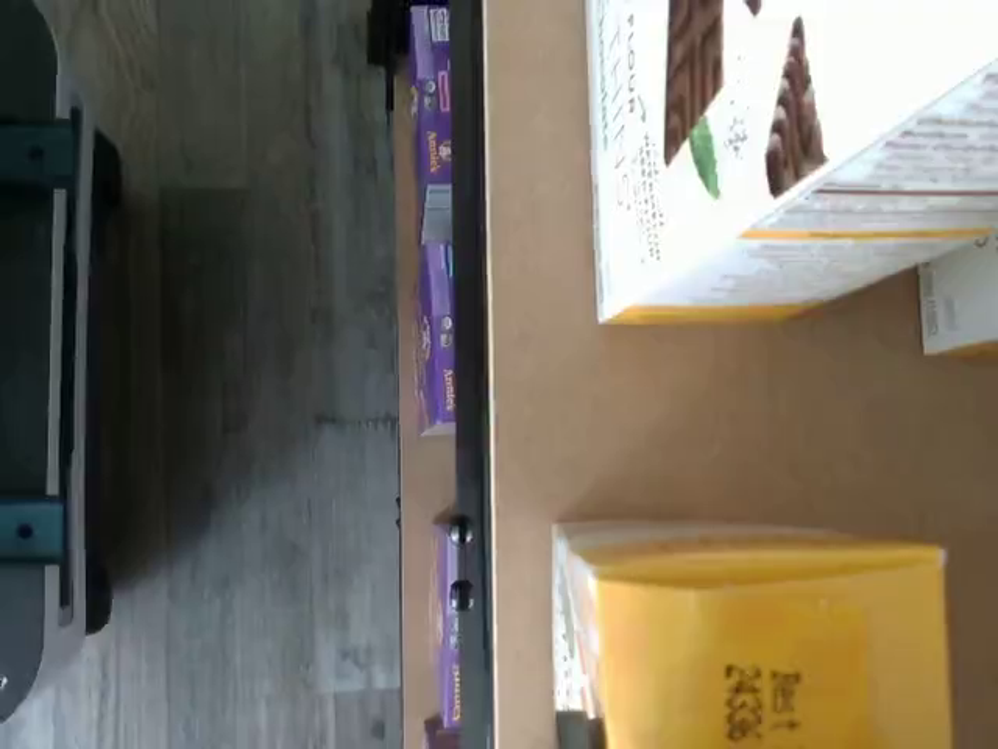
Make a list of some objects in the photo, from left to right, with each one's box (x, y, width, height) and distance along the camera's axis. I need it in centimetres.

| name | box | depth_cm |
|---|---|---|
| gray cart | [0, 0, 120, 722] | 59.9 |
| purple box | [410, 6, 42, 237] | 72.4 |
| purple box | [416, 243, 39, 192] | 71.4 |
| purple box | [434, 524, 28, 205] | 69.9 |

